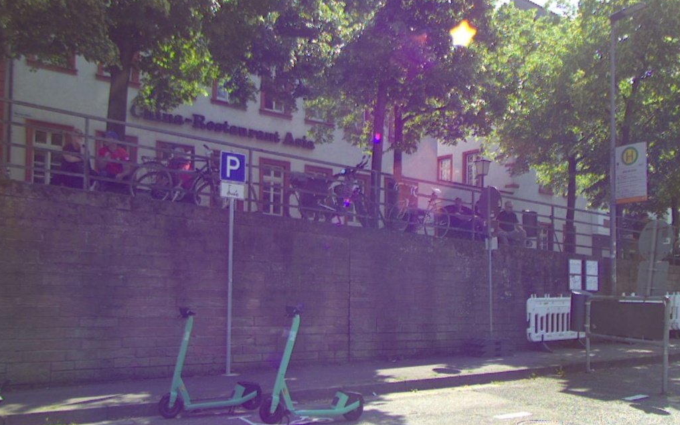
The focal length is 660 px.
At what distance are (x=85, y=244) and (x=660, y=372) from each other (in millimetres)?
9040

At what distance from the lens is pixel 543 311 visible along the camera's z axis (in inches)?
519

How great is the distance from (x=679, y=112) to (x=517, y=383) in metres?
9.76

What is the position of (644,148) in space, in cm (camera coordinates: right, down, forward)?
(797, -157, 1800)

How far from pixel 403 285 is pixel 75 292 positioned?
18.3ft

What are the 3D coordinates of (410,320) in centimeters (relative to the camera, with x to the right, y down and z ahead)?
(124, 183, 1168)

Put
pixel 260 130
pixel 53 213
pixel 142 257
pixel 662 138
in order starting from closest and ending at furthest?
pixel 53 213
pixel 142 257
pixel 662 138
pixel 260 130

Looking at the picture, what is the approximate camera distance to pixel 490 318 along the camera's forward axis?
504 inches

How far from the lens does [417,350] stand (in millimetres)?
11713

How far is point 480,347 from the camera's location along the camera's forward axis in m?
12.1

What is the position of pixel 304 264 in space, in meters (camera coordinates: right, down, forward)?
(-0.56, 0.79, 10.48)

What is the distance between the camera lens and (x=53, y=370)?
8.07m

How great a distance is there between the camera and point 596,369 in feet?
37.0

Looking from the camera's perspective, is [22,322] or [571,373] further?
[571,373]

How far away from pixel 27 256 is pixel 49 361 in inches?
50.8

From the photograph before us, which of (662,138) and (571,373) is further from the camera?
(662,138)

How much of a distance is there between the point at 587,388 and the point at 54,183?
24.9ft

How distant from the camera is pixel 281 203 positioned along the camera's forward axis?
1077 centimetres

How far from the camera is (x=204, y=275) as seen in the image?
944cm

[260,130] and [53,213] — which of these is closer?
[53,213]

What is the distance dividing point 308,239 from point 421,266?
8.06 ft

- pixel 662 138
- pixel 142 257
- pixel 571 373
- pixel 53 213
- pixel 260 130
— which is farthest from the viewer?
pixel 260 130

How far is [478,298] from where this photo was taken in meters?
12.7
